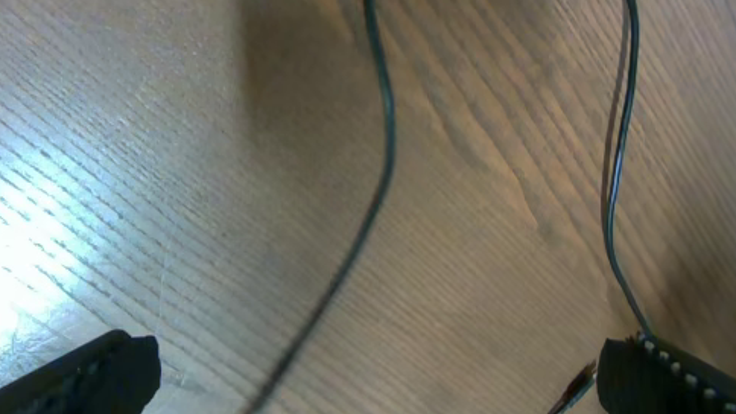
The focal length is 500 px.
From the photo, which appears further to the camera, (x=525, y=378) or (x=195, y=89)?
(x=525, y=378)

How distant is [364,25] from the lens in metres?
0.240

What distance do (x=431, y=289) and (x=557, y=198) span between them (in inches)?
3.87

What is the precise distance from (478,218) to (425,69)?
0.303 feet

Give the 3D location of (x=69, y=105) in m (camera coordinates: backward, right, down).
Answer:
(-0.209, -0.126, -0.043)

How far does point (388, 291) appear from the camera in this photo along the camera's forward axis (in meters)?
0.282

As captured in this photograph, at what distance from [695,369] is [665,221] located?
0.309m

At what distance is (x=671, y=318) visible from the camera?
36.7cm

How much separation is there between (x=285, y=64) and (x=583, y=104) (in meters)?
0.181

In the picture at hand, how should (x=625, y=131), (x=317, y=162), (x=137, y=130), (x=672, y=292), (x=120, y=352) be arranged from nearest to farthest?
(x=120, y=352)
(x=137, y=130)
(x=317, y=162)
(x=625, y=131)
(x=672, y=292)

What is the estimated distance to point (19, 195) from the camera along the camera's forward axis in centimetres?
21.2

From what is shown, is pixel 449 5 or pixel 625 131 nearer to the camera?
pixel 449 5

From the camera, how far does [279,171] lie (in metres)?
0.245

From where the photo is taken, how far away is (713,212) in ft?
1.164

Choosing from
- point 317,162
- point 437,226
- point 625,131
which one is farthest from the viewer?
point 625,131

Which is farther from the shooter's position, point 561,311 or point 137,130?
point 561,311

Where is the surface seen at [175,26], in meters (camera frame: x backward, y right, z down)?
(-0.215, -0.084, -0.079)

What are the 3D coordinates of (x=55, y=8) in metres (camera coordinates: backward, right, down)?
(-0.199, -0.127, -0.081)

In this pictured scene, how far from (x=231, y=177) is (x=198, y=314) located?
0.233 feet

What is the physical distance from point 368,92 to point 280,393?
169mm

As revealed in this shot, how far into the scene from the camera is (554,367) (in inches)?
13.32

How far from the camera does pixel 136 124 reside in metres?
0.219

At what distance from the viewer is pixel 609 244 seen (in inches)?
12.89
